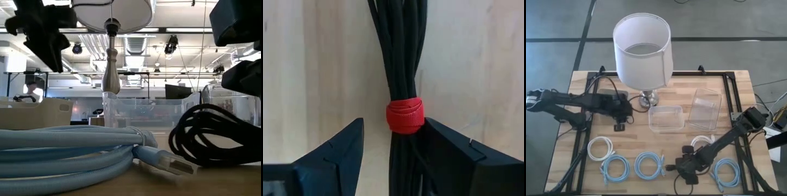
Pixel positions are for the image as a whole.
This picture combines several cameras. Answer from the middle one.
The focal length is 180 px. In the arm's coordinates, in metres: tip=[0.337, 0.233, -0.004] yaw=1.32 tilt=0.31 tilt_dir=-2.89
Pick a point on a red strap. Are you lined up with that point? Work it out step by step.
Red strap: at (405, 115)
Spot straight below the gripper: (397, 127)
Error right in the picture ≈ 0.005 m
Error up in the picture ≈ 0.009 m
Picture right, in the arm's axes = (cos(yaw), sin(yaw)) = (cos(1.32), sin(1.32)) = (0.248, 0.969)
Picture up, in the arm's axes = (-sin(yaw), cos(yaw)) = (-0.969, 0.248)
Move = error right × picture right + error up × picture up = 0.005 × (0.248, 0.969) + 0.009 × (-0.969, 0.248) = (-0.007, 0.007) m
Goal = tip + move = (0.337, 0.233) + (-0.007, 0.007) = (0.330, 0.240) m
Length of the move = √((-0.007)² + 0.007²) = 0.010 m
Lined up (within 0.02 m)? 0.010 < 0.02, so yes
